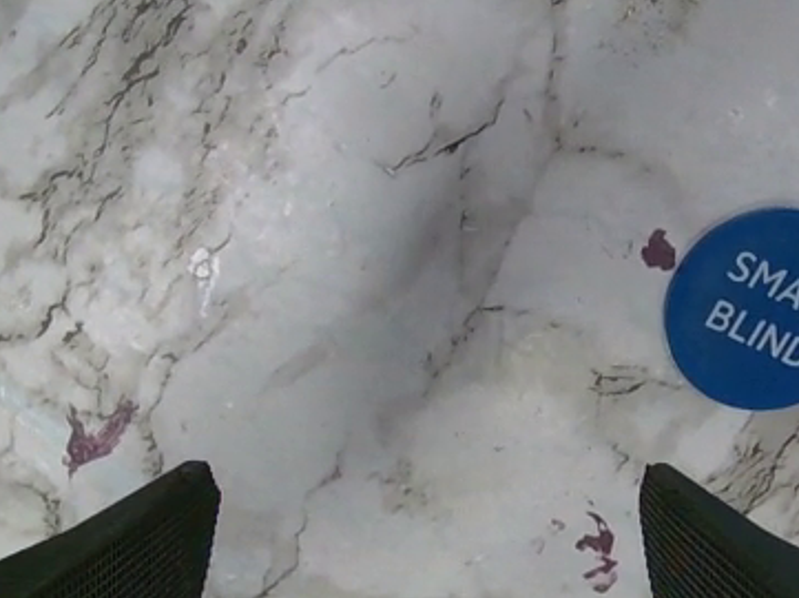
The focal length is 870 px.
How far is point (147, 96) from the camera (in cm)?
18.9
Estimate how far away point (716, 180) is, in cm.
19.3
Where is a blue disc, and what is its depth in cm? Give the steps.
Pixel: (775, 297)
Edge pixels: (771, 209), (771, 408)
Size in pixels = 408 − 209 = 199 px
True size ≈ 4.8 cm
Depth = focal length × true size / size in pixels = 870 × 4.8 / 199 = 21.0 cm
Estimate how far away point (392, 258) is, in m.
0.20
